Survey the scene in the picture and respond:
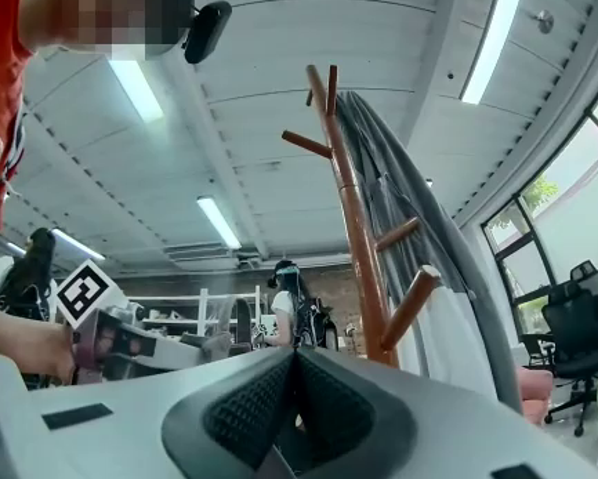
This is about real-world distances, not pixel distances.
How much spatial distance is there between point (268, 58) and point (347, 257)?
340.0cm

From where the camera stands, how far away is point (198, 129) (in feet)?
5.320

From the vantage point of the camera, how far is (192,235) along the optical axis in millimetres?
3405

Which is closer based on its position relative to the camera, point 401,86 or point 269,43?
point 269,43

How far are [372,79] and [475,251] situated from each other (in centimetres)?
345.4

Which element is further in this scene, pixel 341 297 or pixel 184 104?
pixel 341 297

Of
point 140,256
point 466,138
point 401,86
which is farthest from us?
point 140,256

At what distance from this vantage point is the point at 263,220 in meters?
3.237

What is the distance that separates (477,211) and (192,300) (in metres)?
5.267

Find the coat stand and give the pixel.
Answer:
(351, 214)

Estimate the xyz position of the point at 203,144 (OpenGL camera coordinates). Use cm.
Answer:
(-90.4, 90.1, -176.6)

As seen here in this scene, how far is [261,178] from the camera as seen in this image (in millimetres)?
2486

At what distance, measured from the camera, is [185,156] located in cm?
204.3

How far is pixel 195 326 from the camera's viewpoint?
3188mm

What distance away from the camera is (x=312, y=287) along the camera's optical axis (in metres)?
3.994

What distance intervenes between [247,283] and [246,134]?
2.845 meters

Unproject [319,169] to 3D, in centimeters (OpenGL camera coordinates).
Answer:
(24.8, 84.2, -240.1)

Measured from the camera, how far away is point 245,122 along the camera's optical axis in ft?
5.928
